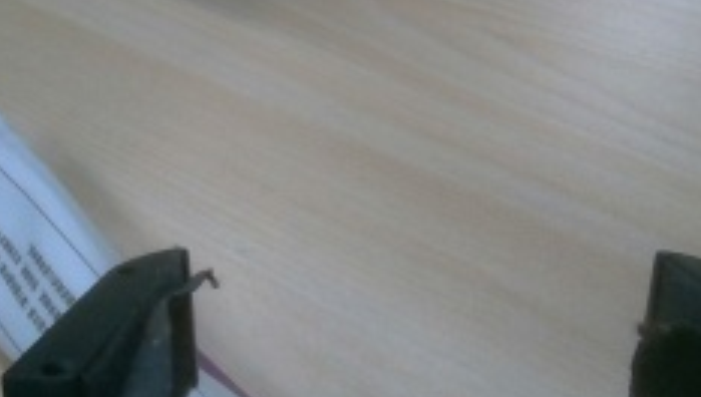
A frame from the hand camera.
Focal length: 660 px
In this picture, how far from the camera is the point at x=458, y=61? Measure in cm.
21.7 cm

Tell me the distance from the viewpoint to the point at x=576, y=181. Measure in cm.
18.5 cm

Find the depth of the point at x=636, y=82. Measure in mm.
205 mm

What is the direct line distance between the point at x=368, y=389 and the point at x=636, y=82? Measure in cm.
12.8 cm

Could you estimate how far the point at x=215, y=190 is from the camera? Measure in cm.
19.3 cm

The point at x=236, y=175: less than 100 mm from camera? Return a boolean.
false

